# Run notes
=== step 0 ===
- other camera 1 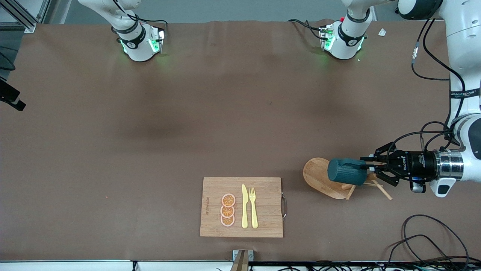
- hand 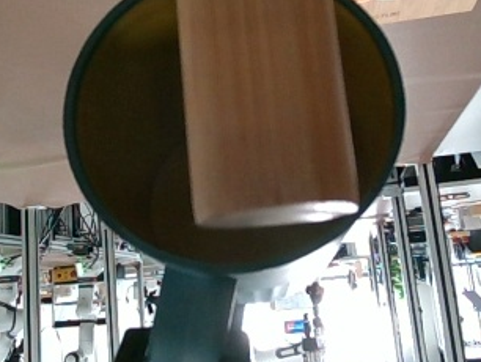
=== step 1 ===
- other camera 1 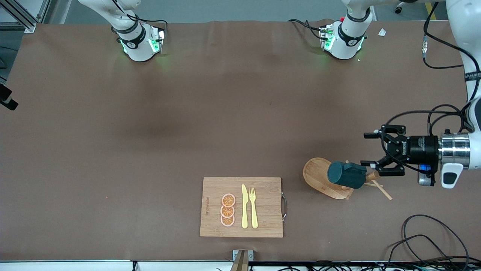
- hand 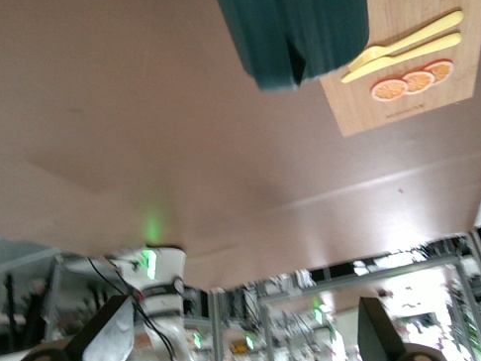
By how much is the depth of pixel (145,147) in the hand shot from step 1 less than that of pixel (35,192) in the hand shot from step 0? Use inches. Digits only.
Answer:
34.9
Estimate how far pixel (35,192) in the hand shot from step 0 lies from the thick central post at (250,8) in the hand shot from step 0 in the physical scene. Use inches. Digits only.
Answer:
63.3
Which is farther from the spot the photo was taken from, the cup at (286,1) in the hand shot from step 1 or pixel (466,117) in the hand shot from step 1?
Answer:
pixel (466,117) in the hand shot from step 1
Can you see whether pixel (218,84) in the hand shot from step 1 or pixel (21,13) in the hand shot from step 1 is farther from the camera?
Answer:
pixel (218,84) in the hand shot from step 1
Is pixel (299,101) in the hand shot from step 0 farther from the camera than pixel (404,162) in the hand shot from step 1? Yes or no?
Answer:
No.
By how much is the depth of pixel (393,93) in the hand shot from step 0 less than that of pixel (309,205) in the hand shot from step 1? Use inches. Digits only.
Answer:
36.2
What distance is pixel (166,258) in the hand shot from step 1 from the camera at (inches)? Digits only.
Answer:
47.3
